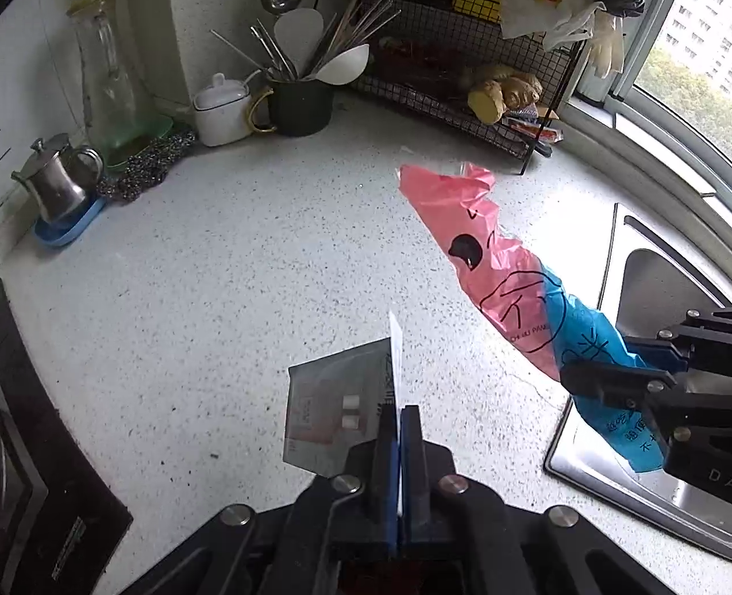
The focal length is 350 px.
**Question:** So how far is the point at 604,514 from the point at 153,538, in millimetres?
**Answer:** They're about 366 millimetres apart.

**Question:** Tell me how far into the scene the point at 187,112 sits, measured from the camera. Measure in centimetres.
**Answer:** The point at 187,112 sits about 37.2 centimetres away.

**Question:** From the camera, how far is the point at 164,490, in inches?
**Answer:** 8.1 inches from the camera.

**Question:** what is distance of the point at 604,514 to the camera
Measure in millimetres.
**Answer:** About 204 millimetres from the camera.

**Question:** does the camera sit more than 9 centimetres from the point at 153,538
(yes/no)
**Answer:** yes

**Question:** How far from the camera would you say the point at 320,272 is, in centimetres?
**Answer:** It's 30.9 centimetres away.

